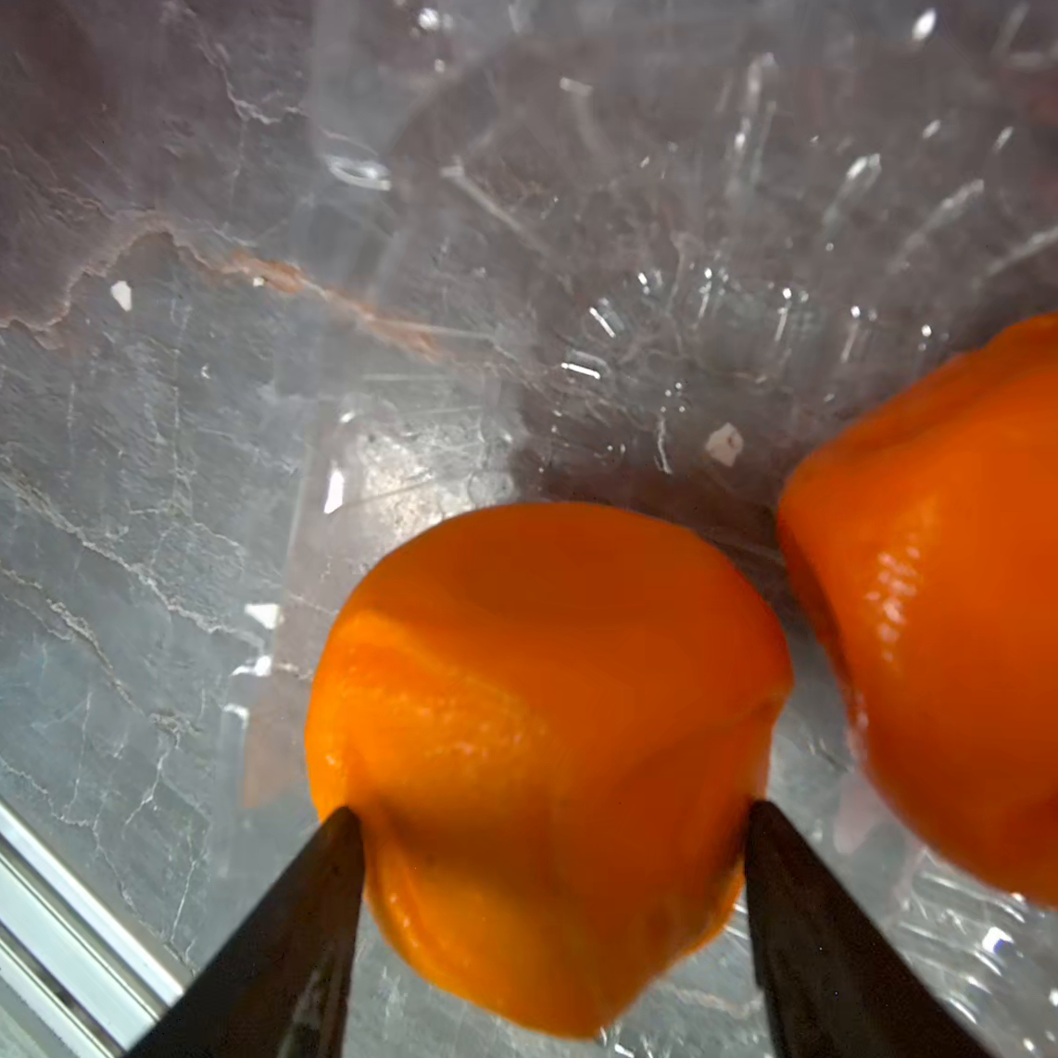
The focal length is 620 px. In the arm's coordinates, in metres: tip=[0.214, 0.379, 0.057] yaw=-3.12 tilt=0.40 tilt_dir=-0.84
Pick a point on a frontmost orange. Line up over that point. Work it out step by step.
Frontmost orange: pixel (491, 787)
Spot straight below the gripper: (549, 851)
Offset right in the picture ≈ -0.003 m
Offset up in the picture ≈ 0.019 m
Picture right, in the arm's axes = (cos(yaw), sin(yaw)) = (cos(-3.12), sin(-3.12)) = (-1.000, -0.022)
Picture up, in the arm's axes = (-sin(yaw), cos(yaw)) = (0.022, -1.000)
Move = offset right * picture right + offset up * picture up = -0.003 * (-1.000, -0.022) + 0.019 * (0.022, -1.000) = (0.003, -0.019) m
Goal = tip + move = (0.214, 0.379) + (0.003, -0.019) = (0.217, 0.360) m
Distance to move = sqrt(0.003^2 + (-0.019)^2) = 0.019 m
Lined up before moving (within 0.02 m)? 0.019 < 0.02, so yes
